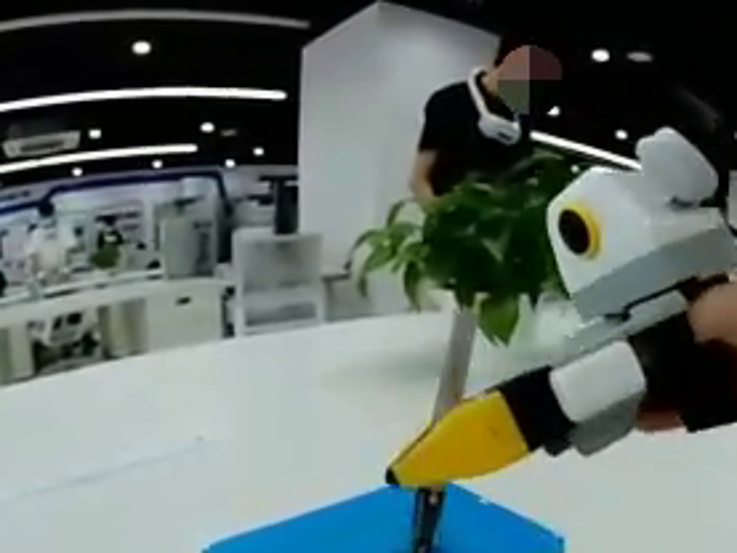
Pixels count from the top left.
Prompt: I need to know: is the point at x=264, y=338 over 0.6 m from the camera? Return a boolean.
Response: true

